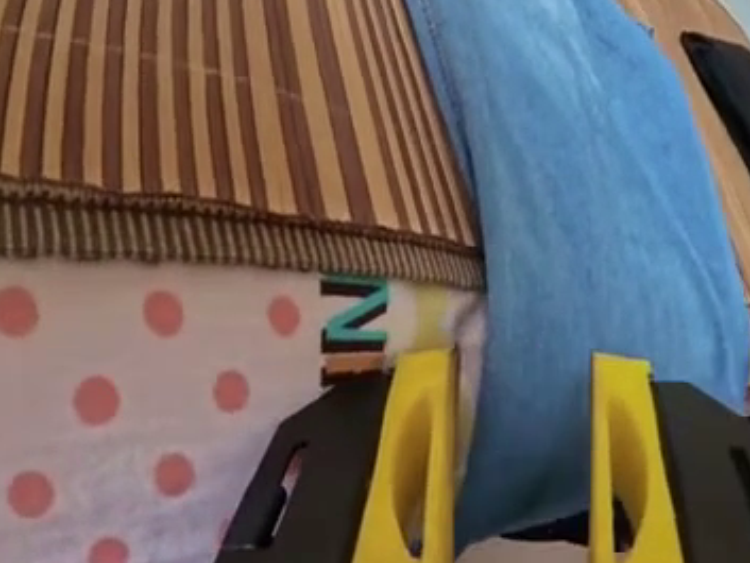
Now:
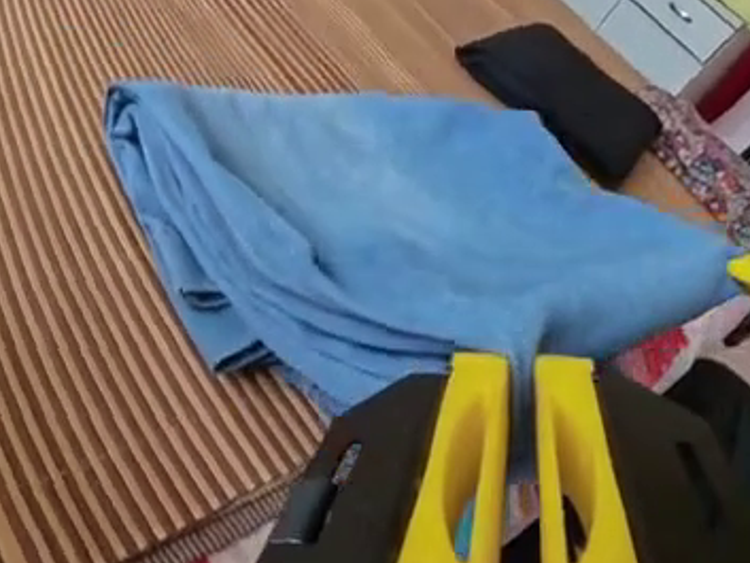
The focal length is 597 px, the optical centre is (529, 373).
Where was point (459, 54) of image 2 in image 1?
[684, 36]
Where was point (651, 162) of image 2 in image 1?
out of view
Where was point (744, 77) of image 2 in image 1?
out of view
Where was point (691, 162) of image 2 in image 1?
out of view
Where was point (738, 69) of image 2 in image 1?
out of view
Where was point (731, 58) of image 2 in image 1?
out of view
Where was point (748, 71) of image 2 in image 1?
out of view
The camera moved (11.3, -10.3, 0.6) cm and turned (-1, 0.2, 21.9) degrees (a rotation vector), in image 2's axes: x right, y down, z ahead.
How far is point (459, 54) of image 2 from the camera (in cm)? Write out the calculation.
Same point in image 1: (684, 36)
Lens distortion: too large to triangulate
Depth ≈ 70.8 cm
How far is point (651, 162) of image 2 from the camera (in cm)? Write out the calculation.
Same point in image 1: out of view, so can't triangulate
Depth ≈ 94.7 cm
